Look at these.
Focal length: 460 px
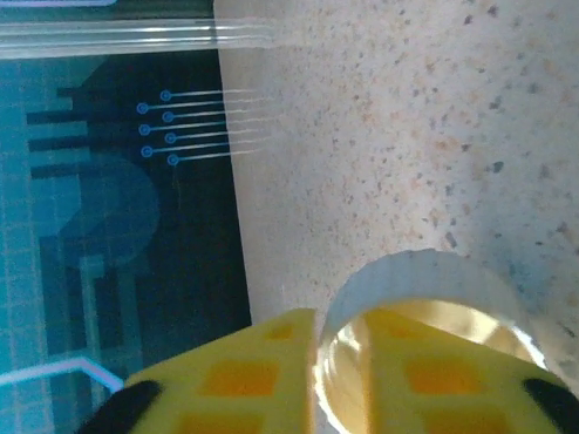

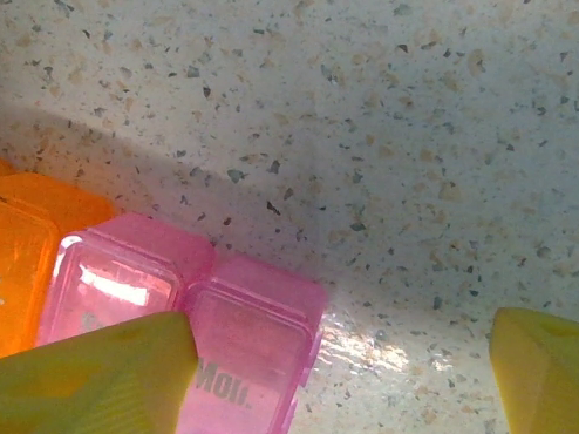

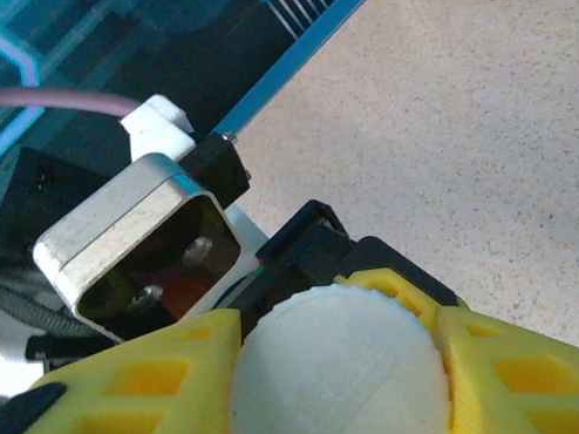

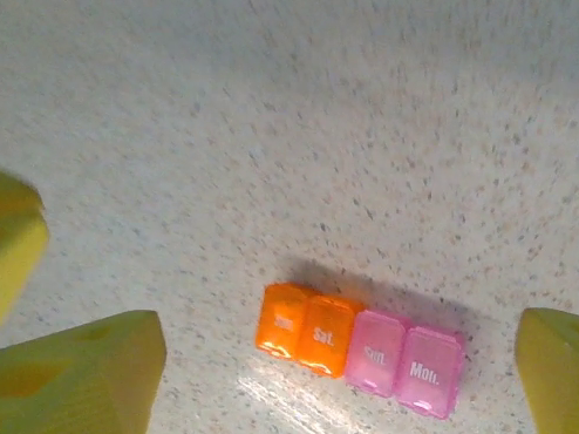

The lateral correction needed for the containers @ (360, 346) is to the right.
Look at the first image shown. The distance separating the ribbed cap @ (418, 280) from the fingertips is 2.0 cm.
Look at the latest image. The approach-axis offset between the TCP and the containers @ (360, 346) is 10.6 cm.
